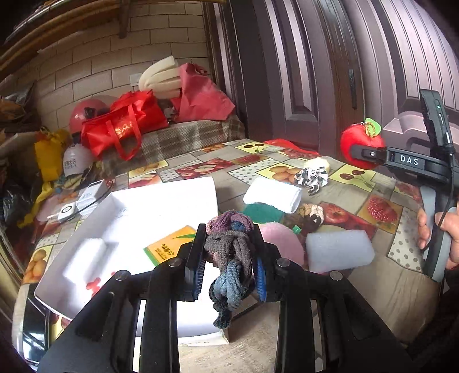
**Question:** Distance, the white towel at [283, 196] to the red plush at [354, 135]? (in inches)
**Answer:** 5.0

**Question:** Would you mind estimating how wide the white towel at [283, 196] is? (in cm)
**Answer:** 3.6

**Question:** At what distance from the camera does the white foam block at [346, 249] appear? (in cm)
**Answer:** 16.5

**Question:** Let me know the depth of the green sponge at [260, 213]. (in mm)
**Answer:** 245

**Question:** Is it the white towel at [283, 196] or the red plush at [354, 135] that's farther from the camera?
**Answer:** white towel

